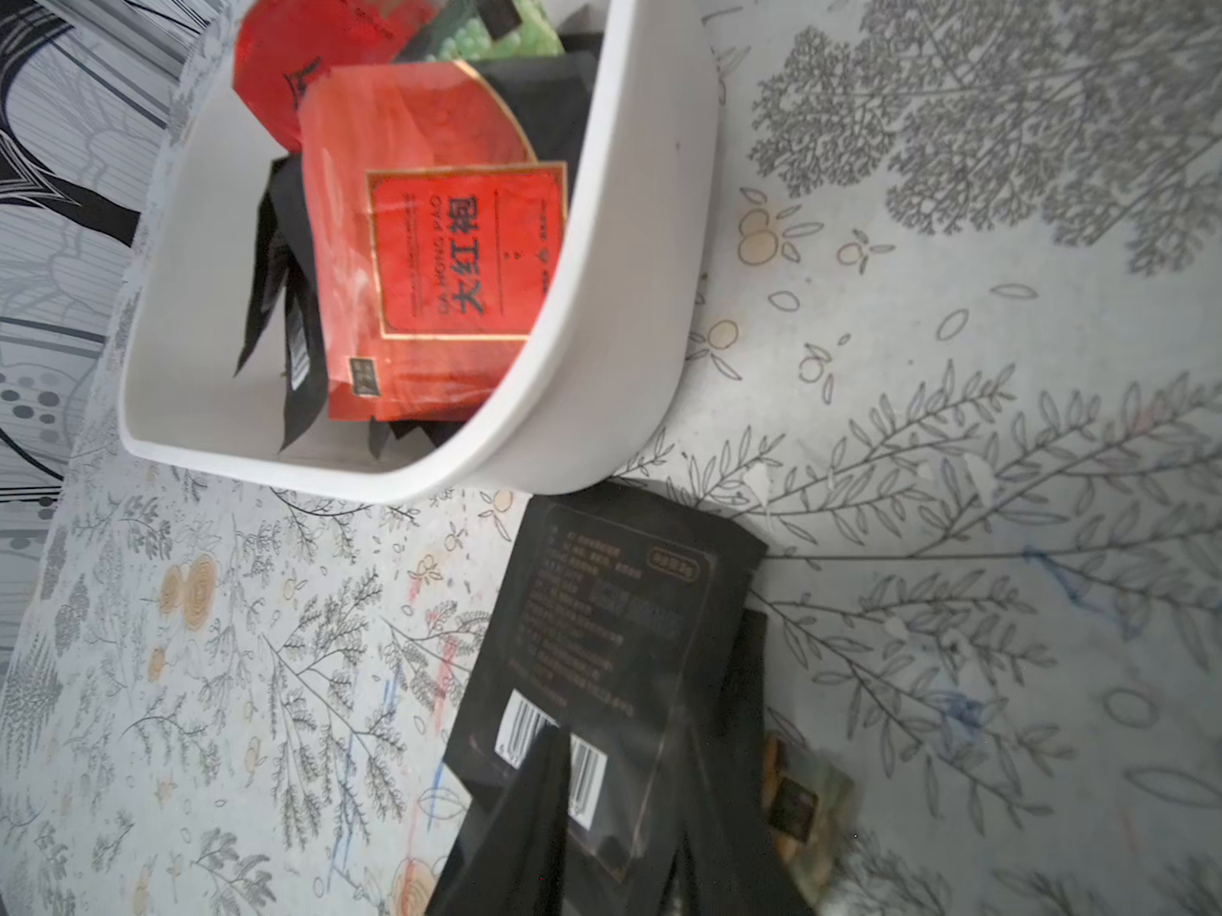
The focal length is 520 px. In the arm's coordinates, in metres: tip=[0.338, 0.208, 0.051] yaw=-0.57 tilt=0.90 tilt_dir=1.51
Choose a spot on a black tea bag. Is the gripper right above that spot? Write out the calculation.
Black tea bag: pixel (611, 619)
Spot straight below the gripper: (703, 723)
Offset right in the picture ≈ -0.019 m
Offset up in the picture ≈ 0.022 m
Picture right, in the arm's axes = (cos(yaw), sin(yaw)) = (cos(-0.57), sin(-0.57)) = (0.842, -0.540)
Picture up, in the arm's axes = (-sin(yaw), cos(yaw)) = (0.540, 0.842)
Move = offset right × picture right + offset up × picture up = -0.019 × (0.842, -0.540) + 0.022 × (0.540, 0.842) = (-0.004, 0.029) m
New position = tip + move = (0.338, 0.208) + (-0.004, 0.029) = (0.334, 0.237) m
Length of the move = √((-0.004)² + 0.029²) = 0.029 m
Lined up (within 0.02 m)? 0.029 ≥ 0.02, so no
